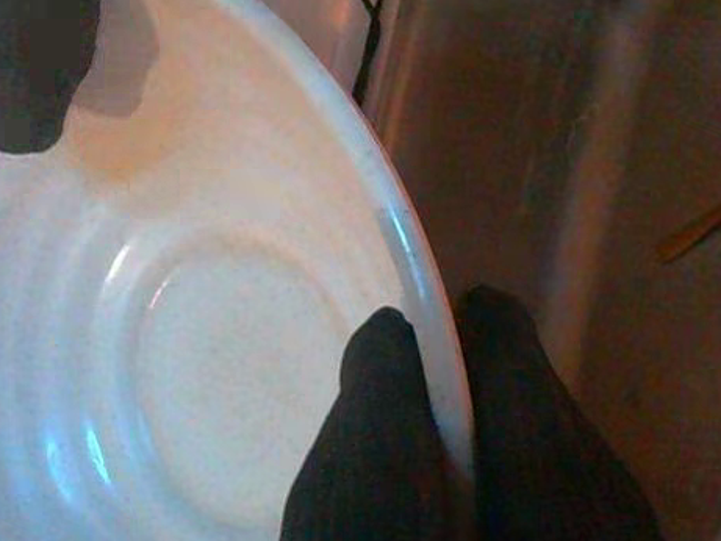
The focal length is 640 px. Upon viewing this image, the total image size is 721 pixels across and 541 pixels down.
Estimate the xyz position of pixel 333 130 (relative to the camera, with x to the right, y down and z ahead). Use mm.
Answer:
(-3, -16, 73)

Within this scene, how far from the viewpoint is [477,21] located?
47.9 cm

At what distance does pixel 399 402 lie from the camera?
6.8 centimetres

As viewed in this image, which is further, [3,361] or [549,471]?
[3,361]

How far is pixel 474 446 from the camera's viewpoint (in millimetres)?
69

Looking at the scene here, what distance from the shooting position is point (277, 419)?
0.14 meters

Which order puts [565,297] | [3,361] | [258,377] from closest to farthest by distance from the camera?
[258,377] → [3,361] → [565,297]

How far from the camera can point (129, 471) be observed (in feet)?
0.53

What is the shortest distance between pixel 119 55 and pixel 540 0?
1.433 ft

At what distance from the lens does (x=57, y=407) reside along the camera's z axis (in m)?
0.17

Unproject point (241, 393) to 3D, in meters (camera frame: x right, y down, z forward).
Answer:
(-0.027, 0.028, 0.141)

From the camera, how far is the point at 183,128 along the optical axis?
12.4 cm

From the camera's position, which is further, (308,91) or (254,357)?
(254,357)

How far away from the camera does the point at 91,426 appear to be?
6.52 inches

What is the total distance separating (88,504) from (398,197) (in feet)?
0.45

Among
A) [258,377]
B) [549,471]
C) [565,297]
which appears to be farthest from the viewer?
[565,297]

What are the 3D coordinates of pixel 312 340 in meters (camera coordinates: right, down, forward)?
(-0.010, 0.014, 0.128)

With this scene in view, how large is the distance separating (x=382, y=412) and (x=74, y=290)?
12.1 cm

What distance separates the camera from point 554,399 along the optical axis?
6.7cm

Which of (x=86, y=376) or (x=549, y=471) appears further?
(x=86, y=376)

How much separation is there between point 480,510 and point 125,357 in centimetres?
12.0

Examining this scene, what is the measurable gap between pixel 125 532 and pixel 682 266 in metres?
0.35

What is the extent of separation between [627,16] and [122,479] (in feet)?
1.56
